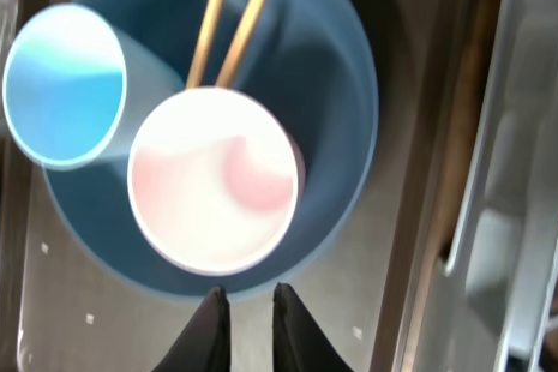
Suppose the left side of the image were blacked out. Would the light blue cup at pixel column 87, row 82 be hidden? -> Yes.
In a horizontally flipped copy of this image, which side of the light blue cup at pixel column 87, row 82 would the pale pink cup at pixel column 215, row 159 be on, left or right? -> Left.
Viewing this photo on a small screen that starts at the top and scrolls down, which of the light blue cup at pixel column 87, row 82 or the pale pink cup at pixel column 215, row 159 comes into view first? -> The light blue cup.
